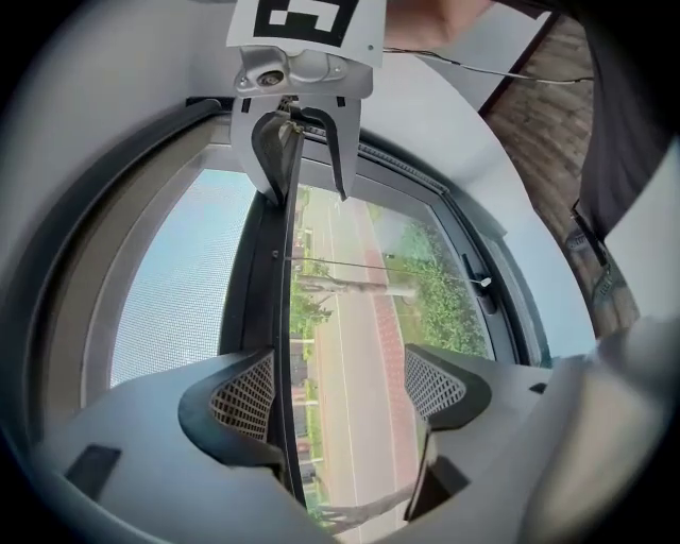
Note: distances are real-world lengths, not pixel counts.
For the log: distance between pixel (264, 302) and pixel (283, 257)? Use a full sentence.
In the real scene, pixel (264, 302) and pixel (283, 257) are separated by 37 millimeters, point to point.
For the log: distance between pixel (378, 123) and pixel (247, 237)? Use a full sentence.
In the real scene, pixel (378, 123) and pixel (247, 237) are separated by 465 millimeters, point to point.
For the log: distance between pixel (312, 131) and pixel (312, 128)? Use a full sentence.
In the real scene, pixel (312, 131) and pixel (312, 128) are separated by 8 millimeters, point to point.
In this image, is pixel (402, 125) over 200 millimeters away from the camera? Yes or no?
Yes.
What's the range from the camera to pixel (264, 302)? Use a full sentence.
The depth of pixel (264, 302) is 107 millimeters.
